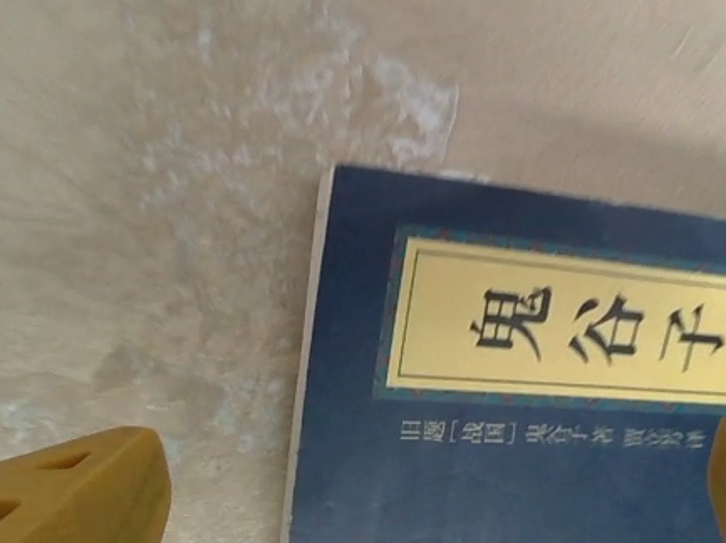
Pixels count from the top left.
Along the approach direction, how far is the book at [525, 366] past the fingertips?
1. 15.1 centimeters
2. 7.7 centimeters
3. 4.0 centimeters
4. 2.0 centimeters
3
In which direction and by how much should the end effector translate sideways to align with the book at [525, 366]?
1.9 centimeters right
